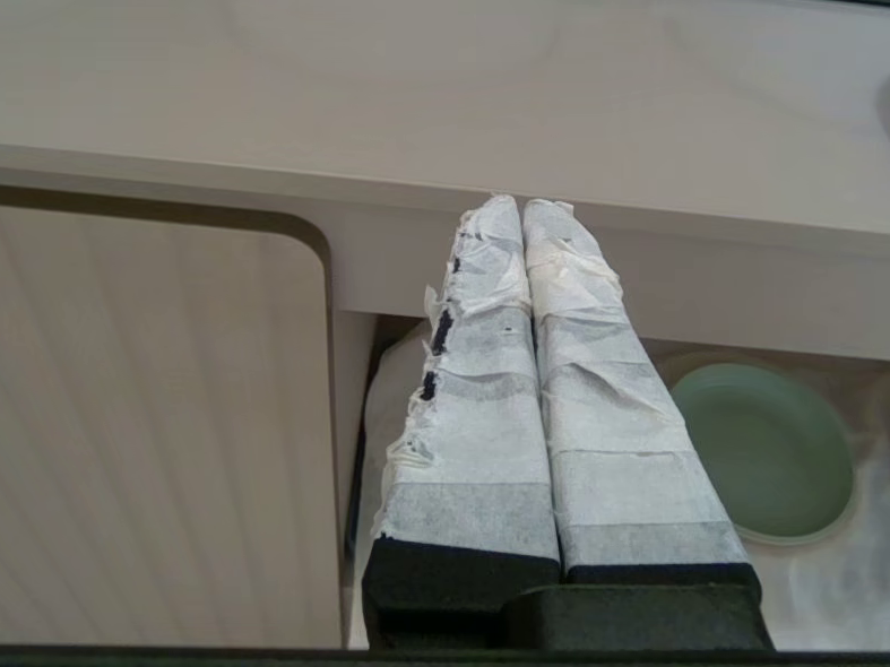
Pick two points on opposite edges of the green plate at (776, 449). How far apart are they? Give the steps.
Actual size ≈ 19.0 cm
Edges: (736, 362), (815, 533)
Apparent size = √((815 - 736)² + (533 - 362)²) = 188 px
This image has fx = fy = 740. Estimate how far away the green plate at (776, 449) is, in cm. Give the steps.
Distance from the camera = focal length · actual size / apparent size = 740 · 19.0 / 188 = 74.8 cm
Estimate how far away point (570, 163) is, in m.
0.374
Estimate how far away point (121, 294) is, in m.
0.402
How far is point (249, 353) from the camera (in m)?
0.429
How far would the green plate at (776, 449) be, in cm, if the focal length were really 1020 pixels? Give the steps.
Distance from the camera = focal length · actual size / apparent size = 1020 · 19.0 / 188 = 103.1 cm
